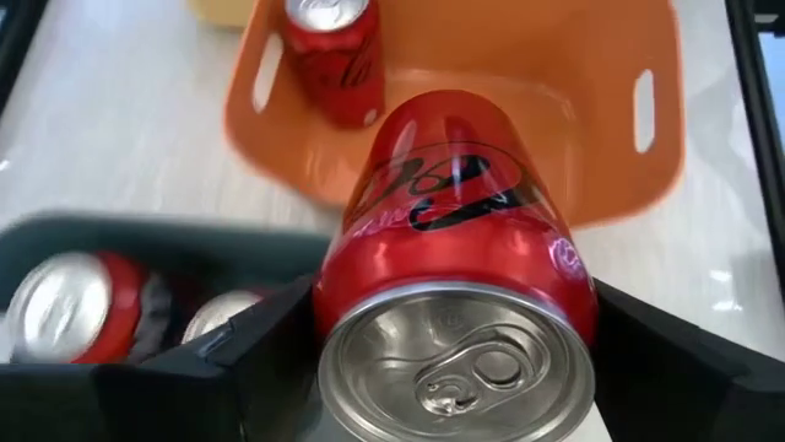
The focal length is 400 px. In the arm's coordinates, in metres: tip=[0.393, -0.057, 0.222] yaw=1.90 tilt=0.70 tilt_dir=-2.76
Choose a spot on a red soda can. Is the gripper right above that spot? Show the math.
Red soda can: at (448, 210)
Going straight down, the gripper lands at: (432, 293)
Gap right in the image ~ 0.002 m
Gap up in the image ~ 0.012 m
Image right, in the arm's axes = (cos(yaw), sin(yaw)) = (cos(1.90), sin(1.90)) = (-0.323, 0.946)
Image up, in the arm's axes = (-sin(yaw), cos(yaw)) = (-0.946, -0.323)
Move = gap right * image right + gap up * image up = 0.002 * (-0.323, 0.946) + 0.012 * (-0.946, -0.323) = (-0.012, -0.002) m
Goal = tip + move = (0.393, -0.057) + (-0.012, -0.002) = (0.381, -0.059) m
Length of the move = sqrt((-0.012)**2 + (-0.002)**2) = 0.012 m
Lined up (within 0.02 m)? 0.012 < 0.02, so yes
